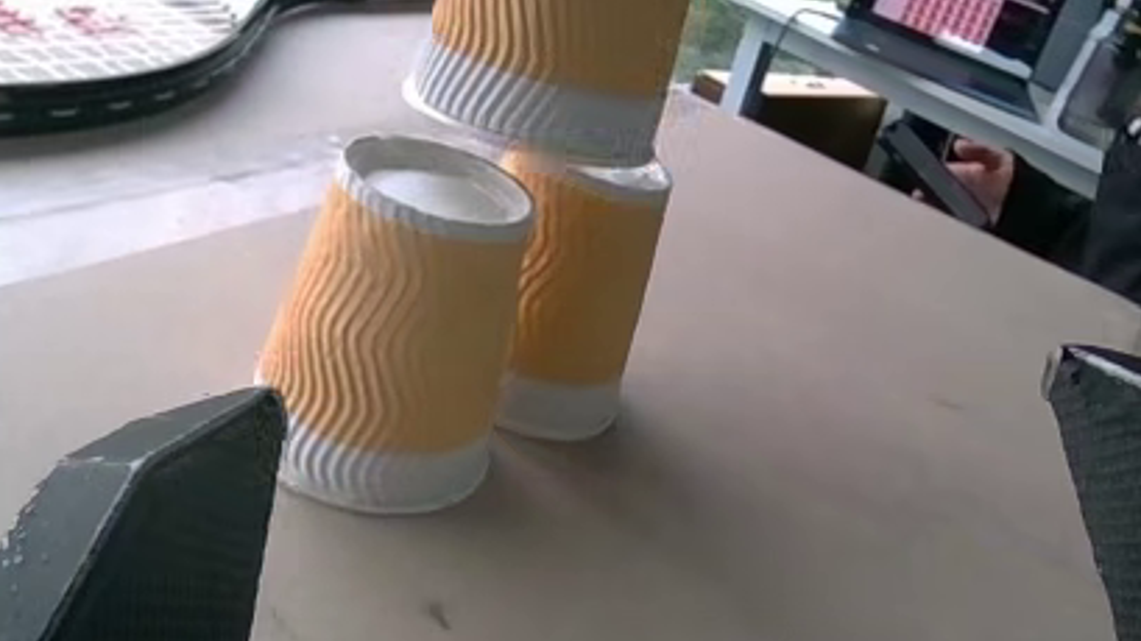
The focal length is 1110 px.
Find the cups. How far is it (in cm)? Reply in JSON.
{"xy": [391, 330], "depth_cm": 27.4}
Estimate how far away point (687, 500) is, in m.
0.352
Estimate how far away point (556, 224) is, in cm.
32.5
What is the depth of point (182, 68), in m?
0.482
